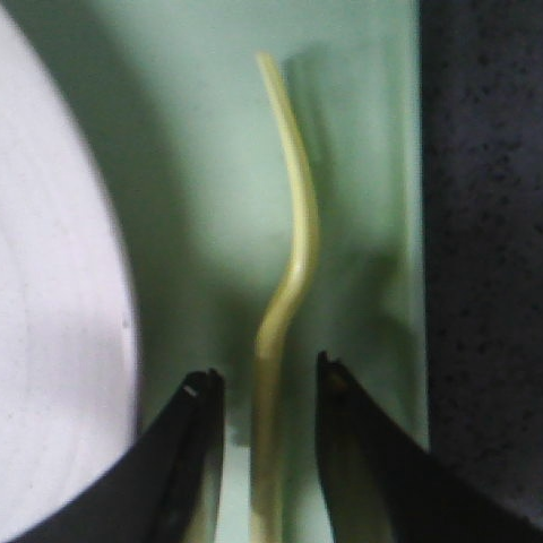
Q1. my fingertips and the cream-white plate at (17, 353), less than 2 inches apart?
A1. no

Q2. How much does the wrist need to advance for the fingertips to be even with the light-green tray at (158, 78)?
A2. 3.8 centimetres

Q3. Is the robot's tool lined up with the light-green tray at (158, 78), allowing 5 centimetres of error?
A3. no

